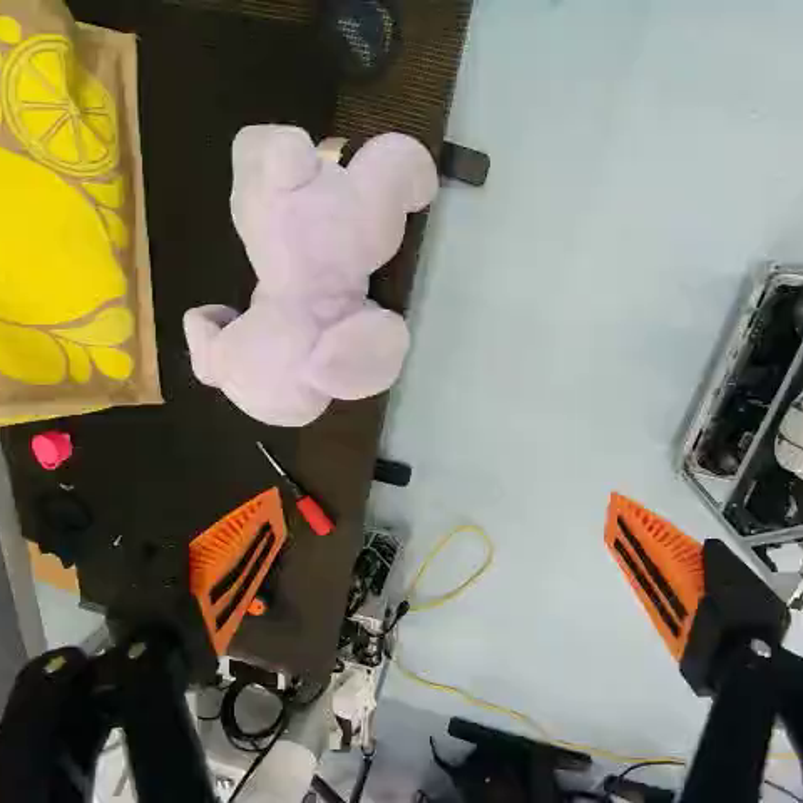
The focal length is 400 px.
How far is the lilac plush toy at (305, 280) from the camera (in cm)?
34.5
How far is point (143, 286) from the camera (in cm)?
50.0
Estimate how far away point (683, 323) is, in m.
1.008
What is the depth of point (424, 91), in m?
0.399
